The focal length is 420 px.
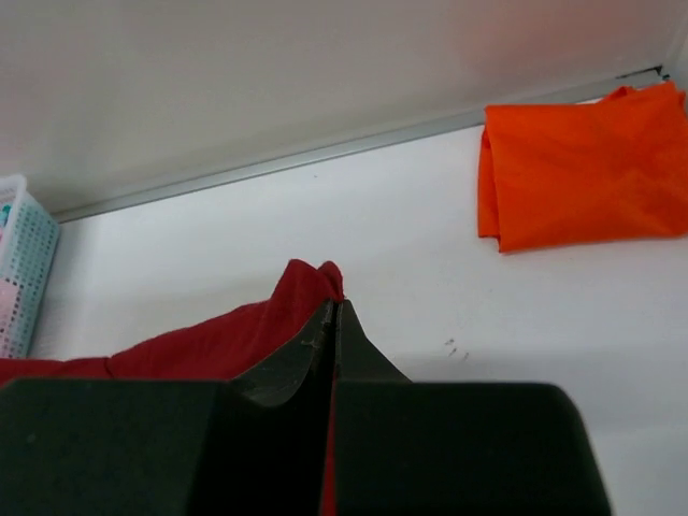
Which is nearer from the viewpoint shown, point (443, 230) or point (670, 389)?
point (670, 389)

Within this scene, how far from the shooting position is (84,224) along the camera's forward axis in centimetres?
72.8

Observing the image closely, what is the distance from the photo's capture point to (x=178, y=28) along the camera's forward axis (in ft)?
1.489

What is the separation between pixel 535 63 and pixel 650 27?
0.123 meters

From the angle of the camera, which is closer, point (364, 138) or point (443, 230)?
point (443, 230)

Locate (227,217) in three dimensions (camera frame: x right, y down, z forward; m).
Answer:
(-0.189, -0.056, 0.631)

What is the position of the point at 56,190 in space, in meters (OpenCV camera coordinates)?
(-0.511, -0.110, 0.717)

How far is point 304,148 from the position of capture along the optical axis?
636 millimetres

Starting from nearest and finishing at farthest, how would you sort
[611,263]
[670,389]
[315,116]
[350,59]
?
[670,389] < [611,263] < [350,59] < [315,116]

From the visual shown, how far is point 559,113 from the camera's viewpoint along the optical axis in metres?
0.482

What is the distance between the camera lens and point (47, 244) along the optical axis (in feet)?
2.301

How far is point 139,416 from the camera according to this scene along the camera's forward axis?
1.28 inches

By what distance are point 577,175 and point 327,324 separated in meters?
0.425

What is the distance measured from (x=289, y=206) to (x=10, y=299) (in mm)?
438

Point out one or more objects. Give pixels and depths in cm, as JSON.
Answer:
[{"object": "folded bright orange t-shirt", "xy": [586, 167], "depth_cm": 44.8}]

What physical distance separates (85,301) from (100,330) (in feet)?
0.223

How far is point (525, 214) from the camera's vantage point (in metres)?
0.460

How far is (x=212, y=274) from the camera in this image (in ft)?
1.952
